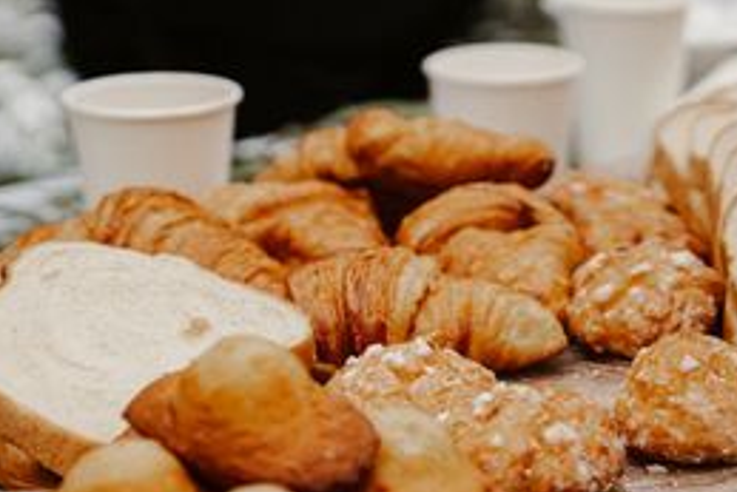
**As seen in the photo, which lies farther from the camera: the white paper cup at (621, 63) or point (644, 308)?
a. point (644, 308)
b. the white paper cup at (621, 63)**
b. the white paper cup at (621, 63)

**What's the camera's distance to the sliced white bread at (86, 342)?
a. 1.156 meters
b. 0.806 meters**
b. 0.806 meters

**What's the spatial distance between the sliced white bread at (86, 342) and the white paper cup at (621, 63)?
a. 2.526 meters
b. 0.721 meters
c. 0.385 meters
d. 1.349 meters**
c. 0.385 meters

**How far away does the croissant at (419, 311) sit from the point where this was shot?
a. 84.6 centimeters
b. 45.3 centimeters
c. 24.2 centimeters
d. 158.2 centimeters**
a. 84.6 centimeters

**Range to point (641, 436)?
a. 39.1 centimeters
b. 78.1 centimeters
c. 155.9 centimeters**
b. 78.1 centimeters

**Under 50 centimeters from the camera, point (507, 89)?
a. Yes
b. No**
b. No

